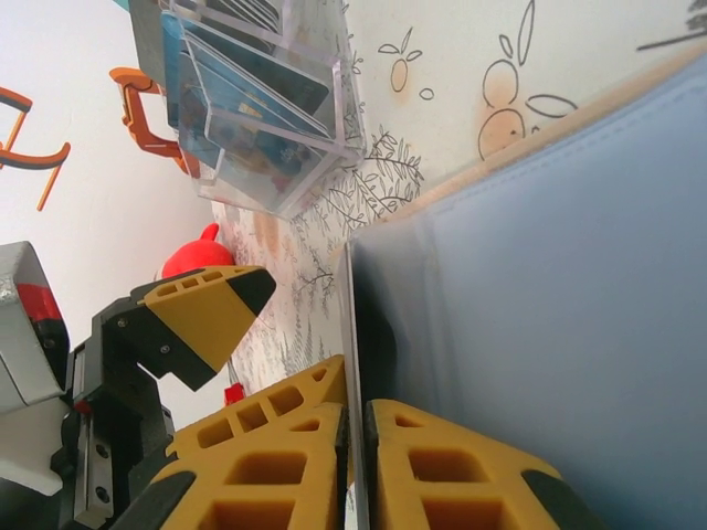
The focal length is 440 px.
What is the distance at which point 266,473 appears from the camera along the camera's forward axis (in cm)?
7.3

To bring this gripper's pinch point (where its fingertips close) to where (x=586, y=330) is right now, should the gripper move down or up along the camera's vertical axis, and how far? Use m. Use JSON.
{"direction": "up", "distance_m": 0.024}

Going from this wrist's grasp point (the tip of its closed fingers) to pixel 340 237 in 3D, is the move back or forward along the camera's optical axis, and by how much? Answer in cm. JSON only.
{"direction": "forward", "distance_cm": 7.6}

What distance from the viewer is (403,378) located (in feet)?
0.415

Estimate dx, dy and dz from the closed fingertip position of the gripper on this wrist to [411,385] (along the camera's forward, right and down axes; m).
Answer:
(0.030, 0.016, 0.001)

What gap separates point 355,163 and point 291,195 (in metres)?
0.056

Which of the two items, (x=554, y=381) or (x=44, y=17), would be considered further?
(x=44, y=17)

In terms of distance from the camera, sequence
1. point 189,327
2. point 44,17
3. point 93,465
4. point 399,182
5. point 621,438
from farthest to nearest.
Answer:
point 44,17 → point 189,327 → point 93,465 → point 399,182 → point 621,438

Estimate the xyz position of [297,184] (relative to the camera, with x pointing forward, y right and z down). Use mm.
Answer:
(180, -23, -33)

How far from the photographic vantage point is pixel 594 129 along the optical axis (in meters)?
0.065

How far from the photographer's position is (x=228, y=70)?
0.127 m

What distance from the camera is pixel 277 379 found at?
0.337m

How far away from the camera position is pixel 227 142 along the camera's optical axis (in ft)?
0.483

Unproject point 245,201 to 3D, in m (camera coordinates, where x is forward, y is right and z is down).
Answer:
(0.211, -0.053, -0.030)

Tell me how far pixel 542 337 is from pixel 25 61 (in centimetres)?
73.4

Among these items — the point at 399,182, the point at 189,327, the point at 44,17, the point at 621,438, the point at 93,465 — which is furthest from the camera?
the point at 44,17

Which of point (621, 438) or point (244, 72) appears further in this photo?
point (244, 72)

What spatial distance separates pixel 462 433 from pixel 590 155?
5.0cm

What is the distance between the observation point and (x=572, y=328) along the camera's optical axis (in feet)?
0.229

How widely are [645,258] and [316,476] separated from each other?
0.178 feet

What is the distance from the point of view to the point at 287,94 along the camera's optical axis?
0.448ft

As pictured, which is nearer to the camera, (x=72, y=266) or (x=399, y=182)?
(x=399, y=182)

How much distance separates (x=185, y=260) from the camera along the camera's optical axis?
0.456 m

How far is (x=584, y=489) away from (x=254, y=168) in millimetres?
148

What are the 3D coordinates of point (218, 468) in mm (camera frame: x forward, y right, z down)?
(64, -20, 30)

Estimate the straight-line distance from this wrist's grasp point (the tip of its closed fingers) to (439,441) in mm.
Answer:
26

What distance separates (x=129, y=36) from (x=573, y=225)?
2.371 feet
